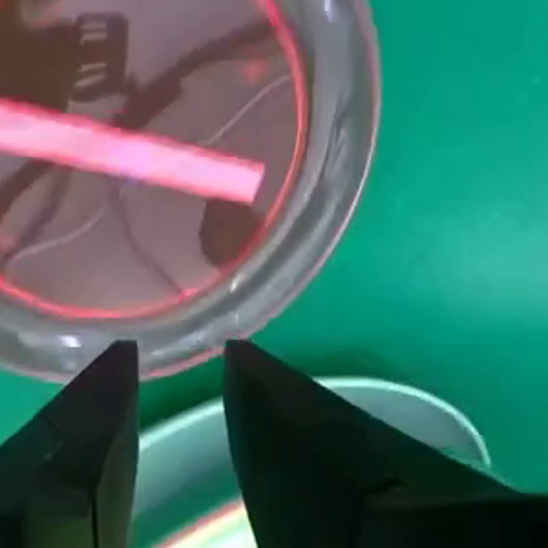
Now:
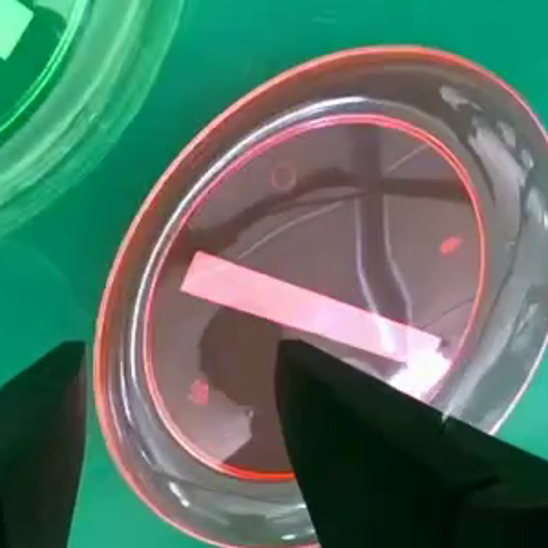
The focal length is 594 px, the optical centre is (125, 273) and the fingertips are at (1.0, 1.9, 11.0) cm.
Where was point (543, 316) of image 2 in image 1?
[357, 140]
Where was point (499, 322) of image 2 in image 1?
[316, 142]
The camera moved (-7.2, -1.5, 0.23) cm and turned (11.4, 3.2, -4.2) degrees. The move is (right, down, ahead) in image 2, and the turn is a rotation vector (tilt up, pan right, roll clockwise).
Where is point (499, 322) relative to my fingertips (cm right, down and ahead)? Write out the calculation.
Match in image 1: (316, 142)
Lens distortion: small
With the camera's turn undone = (316, 142) rotated by (-11.4, -3.2, 4.2) degrees = (281, 276)
Parallax in x = 281 − 499 = -218 px
Pixels from centre = 281 − 125 = 156 px
Depth = (focal length × move right − pixels from centre × move ahead) ÷ parallax = (594 × (-7.2) − 156 × 0.23) ÷ (-218) = (-4276.8 − 35.88) ÷ (-218) = -4312.68 ÷ (-218) = 19.8 cm
Right of the camera = (x − centre x) × depth ÷ focal length = (499 − 125) × 19.8 ÷ 594 = 12.5 cm
Down from the camera = (y − centre y) × depth ÷ focal length = (322 − 273) × 19.8 ÷ 594 = 1.6 cm
Offset = (right, down, depth) − fingertips = (12.5, 1.6, 19.8) − (1.0, 1.9, 11.0) = (11.5, -0.3, 8.8) cm
Would closing now pinch that exact spot? no
